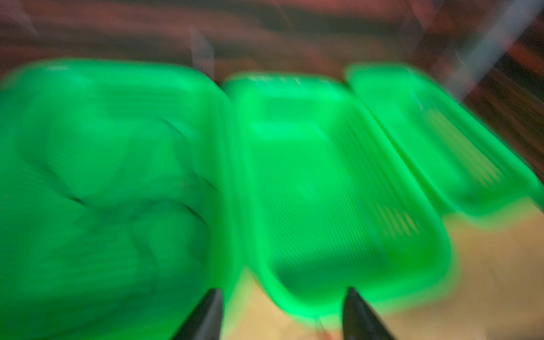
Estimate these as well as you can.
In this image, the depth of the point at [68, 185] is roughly 0.33 meters.
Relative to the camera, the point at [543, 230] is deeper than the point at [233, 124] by 0.13 meters.
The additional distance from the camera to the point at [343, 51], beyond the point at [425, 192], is 0.14 meters.
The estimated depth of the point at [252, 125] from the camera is 0.47 meters.
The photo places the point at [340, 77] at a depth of 0.55 meters.
